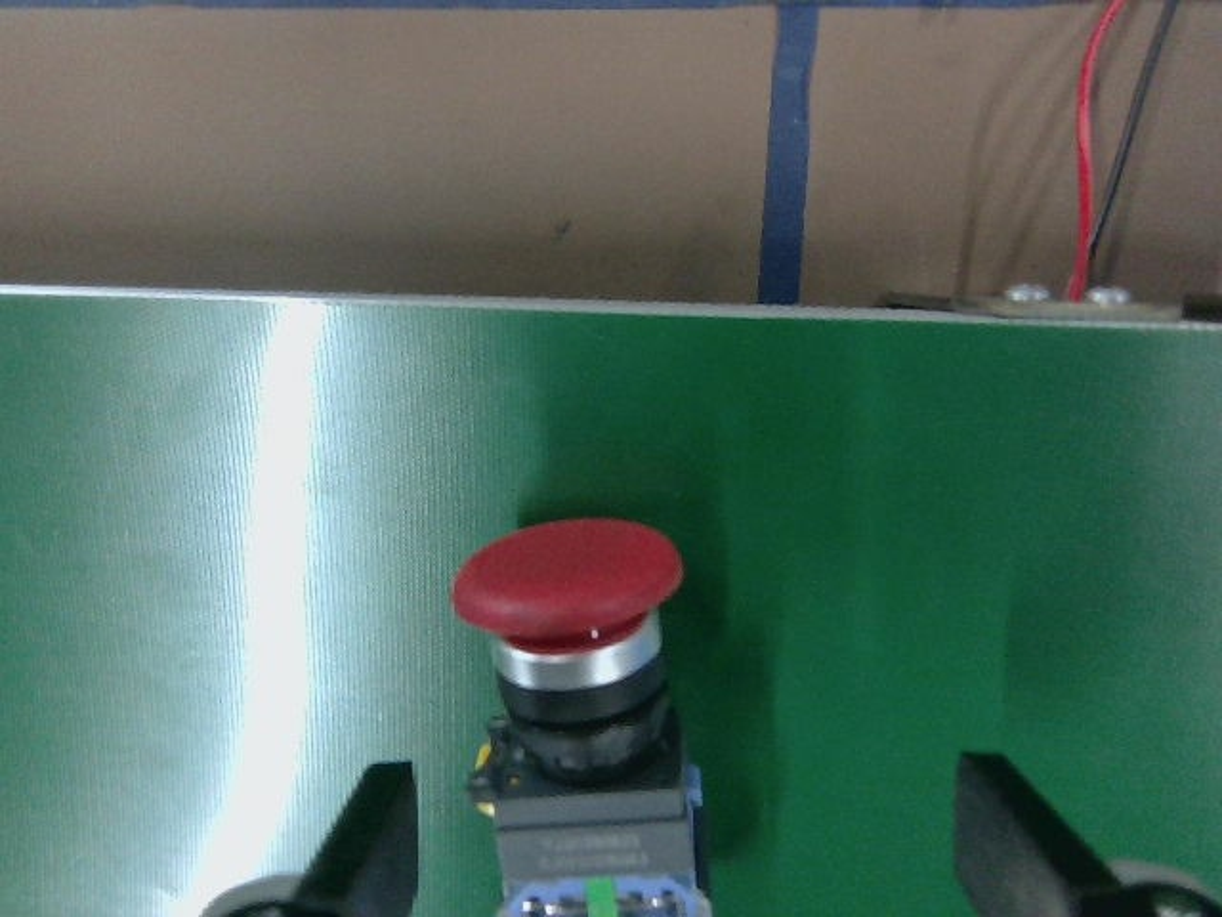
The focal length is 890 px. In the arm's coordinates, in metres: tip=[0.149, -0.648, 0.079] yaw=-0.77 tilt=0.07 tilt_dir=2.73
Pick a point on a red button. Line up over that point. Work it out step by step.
Red button: at (575, 583)
Where the gripper would land: (680, 778)
Gap right in the picture ≈ -0.016 m
Gap up in the picture ≈ 0.040 m
Picture right, in the arm's axes = (cos(yaw), sin(yaw)) = (cos(-0.77), sin(-0.77)) = (0.718, -0.696)
Picture up, in the arm's axes = (-sin(yaw), cos(yaw)) = (0.696, 0.718)
Move = gap right · picture right + gap up · picture up = -0.016 · (0.718, -0.696) + 0.040 · (0.696, 0.718) = (0.016, 0.040) m
Target = tip + move = (0.149, -0.648) + (0.016, 0.040) = (0.165, -0.608) m
Length of the move = √(0.016² + 0.040²) = 0.043 m
Lined up before the move (within 0.02 m)? 0.043 ≥ 0.02, so no
